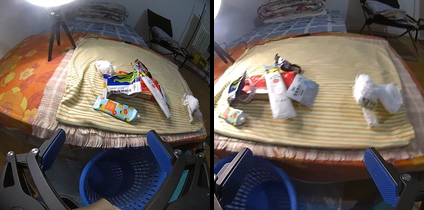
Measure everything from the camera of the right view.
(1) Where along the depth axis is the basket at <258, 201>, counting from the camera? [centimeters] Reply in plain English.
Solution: Looking through the camera, the basket at <258, 201> is about 36.8 cm away.
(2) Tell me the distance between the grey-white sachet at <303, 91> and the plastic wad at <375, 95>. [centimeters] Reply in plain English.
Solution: The 3D distance between the grey-white sachet at <303, 91> and the plastic wad at <375, 95> comes to 14.3 cm.
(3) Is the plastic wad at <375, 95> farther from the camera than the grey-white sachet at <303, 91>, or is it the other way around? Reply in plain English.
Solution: Between the plastic wad at <375, 95> and the grey-white sachet at <303, 91>, the object deeper in the scene is the grey-white sachet.
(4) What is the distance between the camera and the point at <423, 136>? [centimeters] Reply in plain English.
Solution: The photo places the point at <423, 136> at a depth of 21.0 cm.
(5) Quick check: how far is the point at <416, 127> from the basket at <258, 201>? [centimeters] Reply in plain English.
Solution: A string stretched from the point at <416, 127> to the basket at <258, 201> would measure 53.9 cm.
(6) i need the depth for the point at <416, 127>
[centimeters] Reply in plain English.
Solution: As far as I can tell, the point at <416, 127> is 22.5 cm from the camera.
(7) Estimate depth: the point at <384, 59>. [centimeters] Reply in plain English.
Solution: The depth of the point at <384, 59> is 39.4 cm.
